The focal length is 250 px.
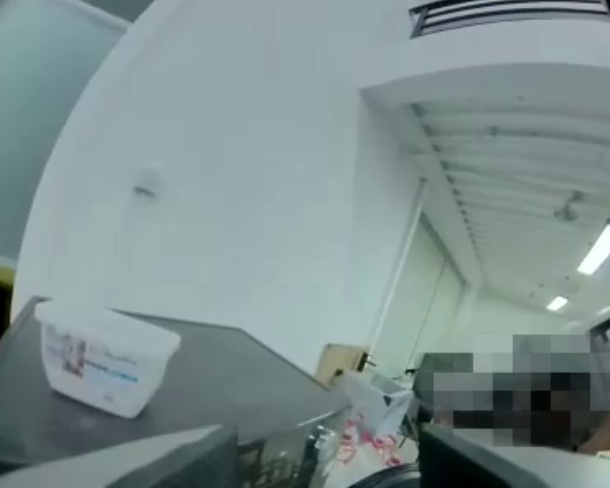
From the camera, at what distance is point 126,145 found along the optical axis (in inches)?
32.24

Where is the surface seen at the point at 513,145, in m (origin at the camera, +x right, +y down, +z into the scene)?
(1.561, -0.860, 1.571)

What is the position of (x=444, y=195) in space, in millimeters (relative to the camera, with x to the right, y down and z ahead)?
(1510, -597, 2558)

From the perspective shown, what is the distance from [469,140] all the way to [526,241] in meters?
1.874

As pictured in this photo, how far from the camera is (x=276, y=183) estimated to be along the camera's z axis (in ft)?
4.119

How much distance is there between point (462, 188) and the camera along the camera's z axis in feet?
8.053

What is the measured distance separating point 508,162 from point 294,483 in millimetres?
2530

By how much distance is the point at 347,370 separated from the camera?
5.866ft

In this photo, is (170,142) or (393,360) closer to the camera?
(170,142)

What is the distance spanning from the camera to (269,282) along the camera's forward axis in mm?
1293

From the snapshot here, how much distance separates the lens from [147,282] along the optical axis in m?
0.915

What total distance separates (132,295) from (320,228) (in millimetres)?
1024

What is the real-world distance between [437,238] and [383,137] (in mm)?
1901

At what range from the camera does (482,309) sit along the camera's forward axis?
459.8 centimetres

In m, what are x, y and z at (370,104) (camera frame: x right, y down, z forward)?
(0.418, -0.970, 1.639)

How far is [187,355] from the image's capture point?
0.434 meters

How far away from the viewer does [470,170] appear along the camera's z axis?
6.965 ft

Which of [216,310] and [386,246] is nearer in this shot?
[216,310]

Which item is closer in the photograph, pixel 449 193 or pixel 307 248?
pixel 307 248

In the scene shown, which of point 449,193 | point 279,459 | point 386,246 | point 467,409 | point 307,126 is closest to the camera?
point 467,409

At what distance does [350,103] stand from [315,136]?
1.286 feet

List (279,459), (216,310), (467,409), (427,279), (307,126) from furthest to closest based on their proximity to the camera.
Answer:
(427,279) → (307,126) → (216,310) → (279,459) → (467,409)

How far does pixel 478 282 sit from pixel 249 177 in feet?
18.339
